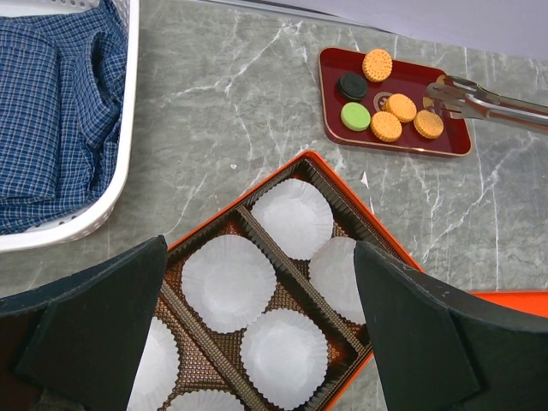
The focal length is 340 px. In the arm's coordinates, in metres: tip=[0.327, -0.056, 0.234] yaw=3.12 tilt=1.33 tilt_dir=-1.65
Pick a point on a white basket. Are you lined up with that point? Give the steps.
White basket: pixel (79, 224)
Where the gripper would land if lowered straight down: (214, 310)
Error right in the image: about -0.116 m
Error up in the image: about 0.048 m
Image right, in the arm's axes = (cos(yaw), sin(yaw)) = (cos(3.12), sin(3.12)) = (-1.000, 0.022)
Image up, in the arm's axes = (-sin(yaw), cos(yaw)) = (-0.022, -1.000)
Move = error right * image right + error up * image up = -0.116 * (-1.000, 0.022) + 0.048 * (-0.022, -1.000) = (0.115, -0.051) m
Goal = tip + move = (0.327, -0.056) + (0.115, -0.051) = (0.442, -0.107) m
Length of the move = sqrt(0.115^2 + (-0.051)^2) = 0.126 m
Lined up (within 0.02 m)? 0.126 >= 0.02, so no
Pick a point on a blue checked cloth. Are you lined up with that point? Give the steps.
Blue checked cloth: pixel (60, 170)
Where the gripper would land if lowered straight down: (214, 310)
Error right in the image: about -0.166 m
Error up in the image: about 0.122 m
Image right, in the arm's axes = (cos(yaw), sin(yaw)) = (cos(3.12), sin(3.12)) = (-1.000, 0.022)
Image up, in the arm's axes = (-sin(yaw), cos(yaw)) = (-0.022, -1.000)
Move = error right * image right + error up * image up = -0.166 * (-1.000, 0.022) + 0.122 * (-0.022, -1.000) = (0.163, -0.126) m
Goal = tip + move = (0.327, -0.056) + (0.163, -0.126) = (0.490, -0.182) m
Length of the move = sqrt(0.163^2 + (-0.126)^2) = 0.206 m
Lined up (within 0.02 m)? 0.206 >= 0.02, so no
